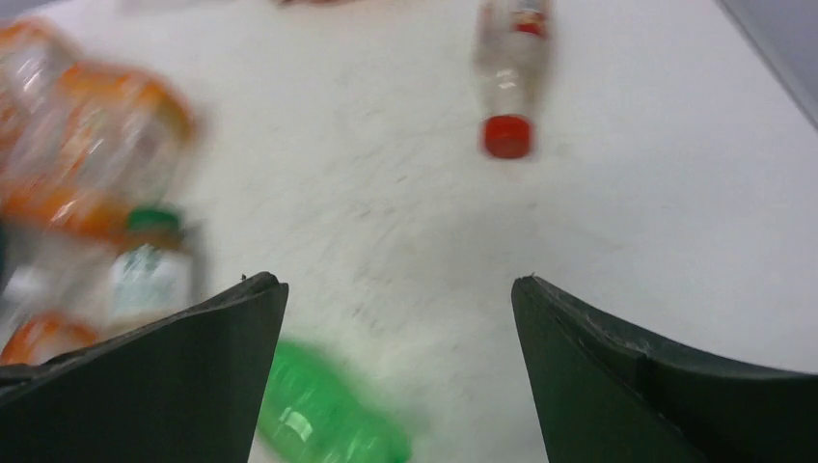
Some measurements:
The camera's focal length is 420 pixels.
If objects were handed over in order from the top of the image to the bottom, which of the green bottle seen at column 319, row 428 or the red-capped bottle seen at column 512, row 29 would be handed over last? the green bottle
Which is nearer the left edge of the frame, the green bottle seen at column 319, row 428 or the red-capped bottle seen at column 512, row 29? the green bottle
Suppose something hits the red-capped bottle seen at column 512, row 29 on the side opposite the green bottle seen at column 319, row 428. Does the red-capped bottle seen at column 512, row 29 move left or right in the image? left
